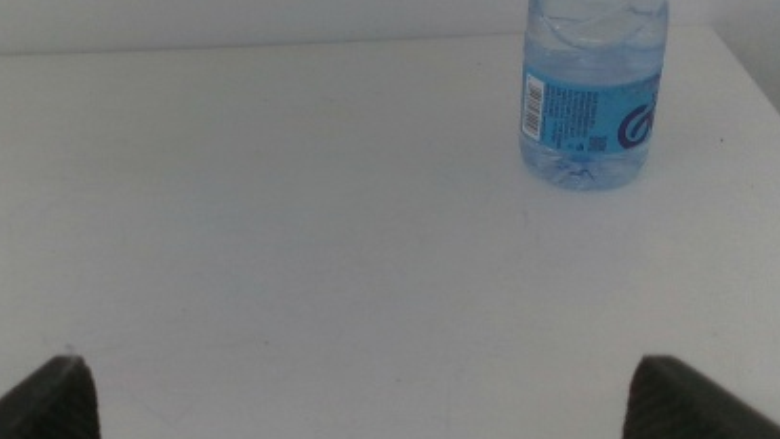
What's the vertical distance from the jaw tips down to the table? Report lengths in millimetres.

About 150 millimeters

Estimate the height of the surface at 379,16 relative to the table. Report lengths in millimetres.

About 18 millimeters

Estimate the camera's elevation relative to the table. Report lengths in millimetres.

About 240 millimeters

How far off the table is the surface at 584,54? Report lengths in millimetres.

About 74 millimeters

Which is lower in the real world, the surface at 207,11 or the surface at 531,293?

The surface at 531,293

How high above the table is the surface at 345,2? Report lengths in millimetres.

About 29 millimeters

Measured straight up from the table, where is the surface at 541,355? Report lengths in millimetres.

About 0 millimeters

